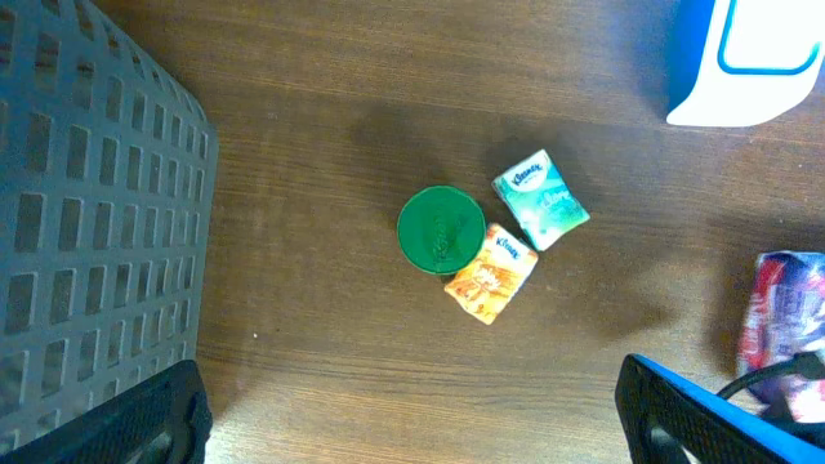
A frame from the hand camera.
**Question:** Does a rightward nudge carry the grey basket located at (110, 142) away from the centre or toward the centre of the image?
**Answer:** toward the centre

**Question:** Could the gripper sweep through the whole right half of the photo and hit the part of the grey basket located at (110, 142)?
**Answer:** no

